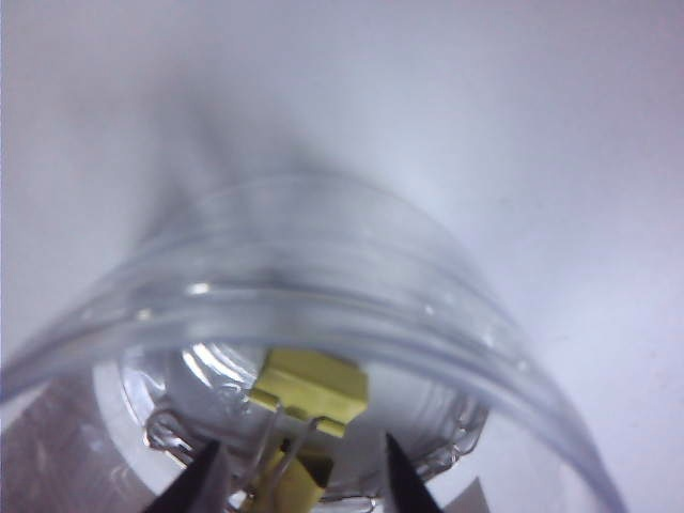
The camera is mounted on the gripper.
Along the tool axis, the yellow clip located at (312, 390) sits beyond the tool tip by 0.018 m.
